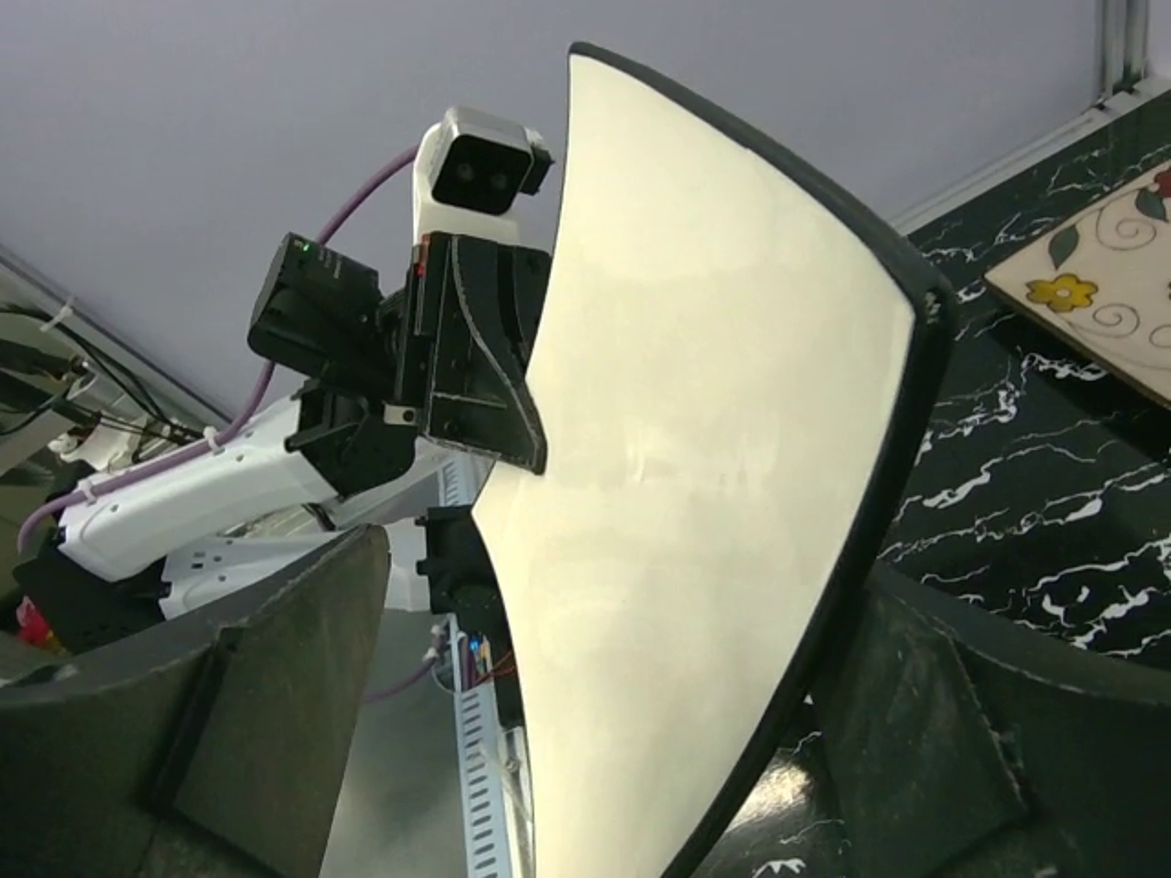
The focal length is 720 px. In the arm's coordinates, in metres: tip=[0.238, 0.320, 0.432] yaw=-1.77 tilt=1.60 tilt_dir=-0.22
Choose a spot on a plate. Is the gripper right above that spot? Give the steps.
Plate: pixel (714, 513)
Spot straight below the gripper: (650, 613)
Gap right in the image ≈ 0.027 m
Gap up in the image ≈ 0.003 m
Image right, in the arm's axes = (cos(yaw), sin(yaw)) = (cos(-1.77), sin(-1.77)) = (-0.198, -0.980)
Image up, in the arm's axes = (-sin(yaw), cos(yaw)) = (0.980, -0.198)
Move = gap right · image right + gap up · image up = 0.027 · (-0.198, -0.980) + 0.003 · (0.980, -0.198) = (-0.002, -0.027) m
New position = tip + move = (0.238, 0.320) + (-0.002, -0.027) = (0.236, 0.293) m
Distance to move = √((-0.002)² + (-0.027)²) = 0.027 m
Lined up (within 0.02 m)? 0.027 ≥ 0.02, so no
